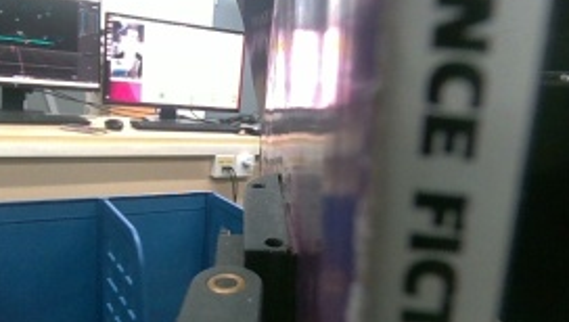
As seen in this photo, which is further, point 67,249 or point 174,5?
point 174,5

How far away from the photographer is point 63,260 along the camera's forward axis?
0.939ft

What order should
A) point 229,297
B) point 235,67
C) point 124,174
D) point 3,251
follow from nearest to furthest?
point 229,297 < point 3,251 < point 124,174 < point 235,67

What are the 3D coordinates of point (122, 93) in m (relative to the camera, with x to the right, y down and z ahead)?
(-0.650, -0.272, 1.785)

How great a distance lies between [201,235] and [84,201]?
0.093 metres

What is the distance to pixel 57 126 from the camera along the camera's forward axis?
4.964ft

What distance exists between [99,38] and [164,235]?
62.99 inches

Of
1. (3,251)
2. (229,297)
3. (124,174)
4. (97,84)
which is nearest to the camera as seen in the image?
(229,297)

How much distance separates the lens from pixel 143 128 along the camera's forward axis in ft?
5.452

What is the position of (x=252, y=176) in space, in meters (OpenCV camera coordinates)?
(-0.128, 0.062, 1.752)

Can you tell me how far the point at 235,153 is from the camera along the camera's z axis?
169.3 centimetres

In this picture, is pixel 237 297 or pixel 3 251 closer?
pixel 237 297

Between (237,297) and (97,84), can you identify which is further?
(97,84)

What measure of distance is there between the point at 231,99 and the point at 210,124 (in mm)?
178

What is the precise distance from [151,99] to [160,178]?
0.444m

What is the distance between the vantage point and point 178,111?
195.2 cm

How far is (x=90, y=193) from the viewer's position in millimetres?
1426

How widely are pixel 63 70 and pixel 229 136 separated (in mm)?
669

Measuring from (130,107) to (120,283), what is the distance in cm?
169.1

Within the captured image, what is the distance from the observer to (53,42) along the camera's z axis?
163.0 cm

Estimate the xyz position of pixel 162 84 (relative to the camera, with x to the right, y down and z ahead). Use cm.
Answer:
(-50.6, -31.4, 185.5)

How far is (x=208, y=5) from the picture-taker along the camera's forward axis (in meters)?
4.392

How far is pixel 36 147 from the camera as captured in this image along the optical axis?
4.260 feet
